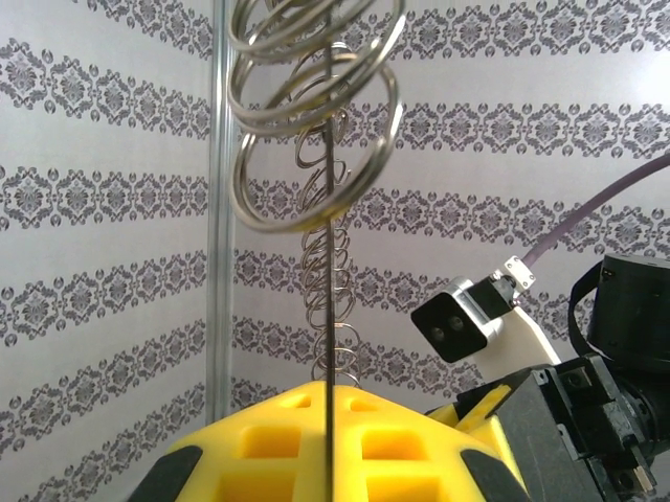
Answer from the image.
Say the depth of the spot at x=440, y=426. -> 7.3cm
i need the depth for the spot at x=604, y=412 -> 18.6cm
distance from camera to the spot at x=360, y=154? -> 68.4cm
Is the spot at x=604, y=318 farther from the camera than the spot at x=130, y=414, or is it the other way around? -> the spot at x=130, y=414
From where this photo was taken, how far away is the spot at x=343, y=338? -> 74.7cm
